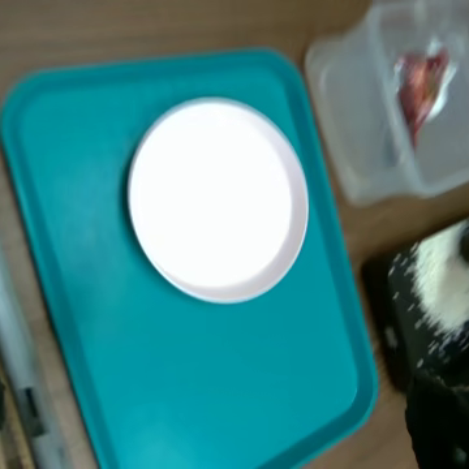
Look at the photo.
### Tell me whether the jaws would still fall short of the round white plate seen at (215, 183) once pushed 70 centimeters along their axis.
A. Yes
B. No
B

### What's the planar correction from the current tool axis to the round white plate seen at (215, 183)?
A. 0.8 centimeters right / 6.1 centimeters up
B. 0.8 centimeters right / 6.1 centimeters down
B

